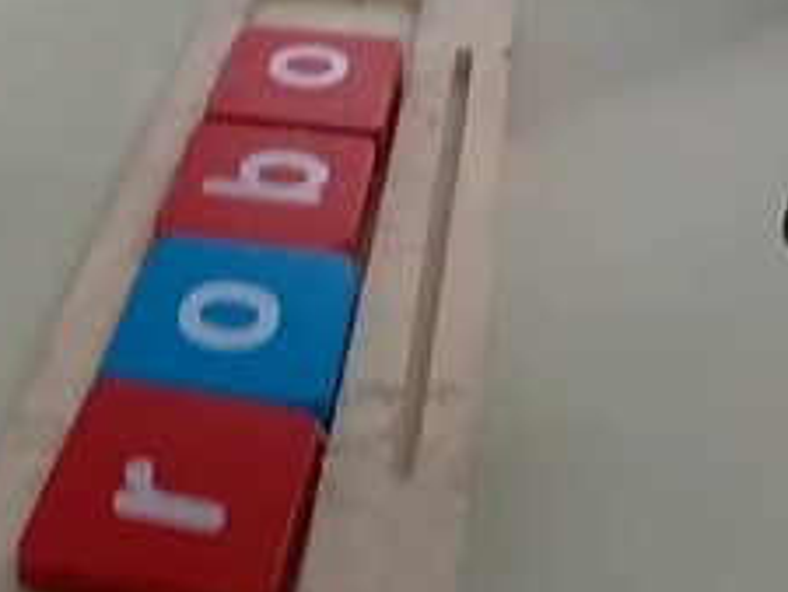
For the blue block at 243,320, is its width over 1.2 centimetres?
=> yes
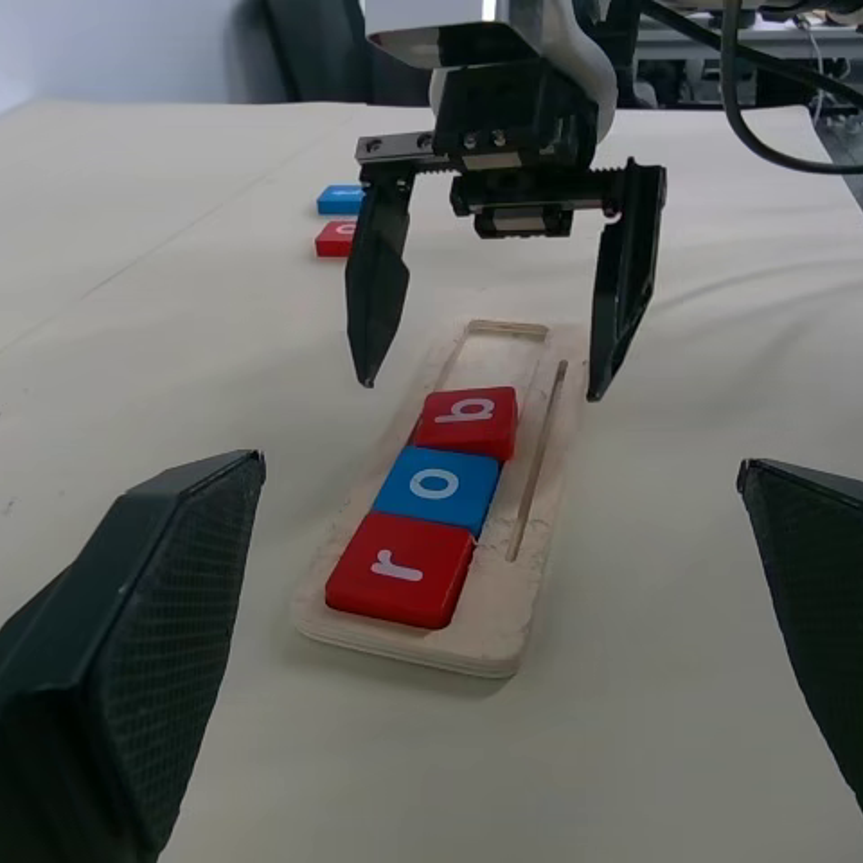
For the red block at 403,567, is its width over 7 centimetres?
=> no
